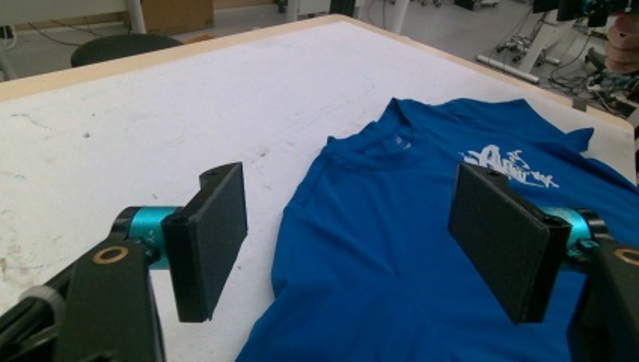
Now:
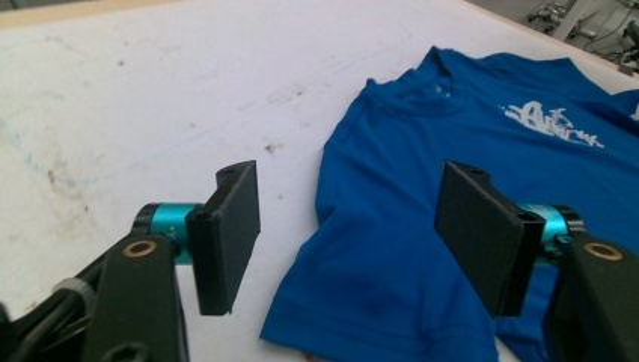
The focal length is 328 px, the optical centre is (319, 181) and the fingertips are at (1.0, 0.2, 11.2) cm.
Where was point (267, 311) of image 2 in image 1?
out of view
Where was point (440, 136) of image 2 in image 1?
[400, 189]
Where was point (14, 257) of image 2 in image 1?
out of view
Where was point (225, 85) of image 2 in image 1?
[189, 151]
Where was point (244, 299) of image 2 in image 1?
out of view
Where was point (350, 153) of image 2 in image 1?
[309, 216]
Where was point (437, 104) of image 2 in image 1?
[397, 156]
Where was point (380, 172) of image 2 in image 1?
[338, 235]
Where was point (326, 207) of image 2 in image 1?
[279, 280]
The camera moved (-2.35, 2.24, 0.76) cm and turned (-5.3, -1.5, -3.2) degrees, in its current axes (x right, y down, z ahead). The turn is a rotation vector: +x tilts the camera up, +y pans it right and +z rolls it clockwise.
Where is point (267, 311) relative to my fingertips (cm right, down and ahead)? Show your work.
In image 1: out of view, so can't triangulate
Estimated depth ≈ 15.6 cm
Right of the camera = (x − centre x) × depth ÷ focal length = (267 − 319) × 15.6 ÷ 328 = -2.5 cm
Down from the camera = (y − centre y) × depth ÷ focal length = (311 − 181) × 15.6 ÷ 328 = 6.2 cm
Offset = (right, down, depth) − fingertips = (-2.5, 6.2, 15.6) − (1.0, 0.2, 11.2) = (-3.5, 6.0, 4.4) cm
If I closed now, would that point be between the fingertips? no
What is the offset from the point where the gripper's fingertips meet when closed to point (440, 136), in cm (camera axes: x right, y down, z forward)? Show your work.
In image 1: (400, 189)
Lens distortion: small
Without the rotation = (400, 189) rotated by (5.3, 1.5, 3.2) degrees = (410, 163)
Parallax in x = 410 − 440 = -30 px
Pixels from centre = 410 − 319 = 91 px
Depth = (focal length × move right − pixels from centre × move ahead) ÷ parallax = (328 × (-2.35) − 91 × 0.76) ÷ (-30) = (-770.8 − 69.16) ÷ (-30) = -839.96 ÷ (-30) = 28.0 cm
Right of the camera = (x − centre x) × depth ÷ focal length = (440 − 319) × 28.0 ÷ 328 = 10.3 cm
Down from the camera = (y − centre y) × depth ÷ focal length = (136 − 181) × 28.0 ÷ 328 = -3.8 cm
Offset = (right, down, depth) − fingertips = (10.3, -3.8, 28.0) − (1.0, 0.2, 11.2) = (9.3, -4.0, 16.8) cm
If I closed now, would that point be between the fingertips? no
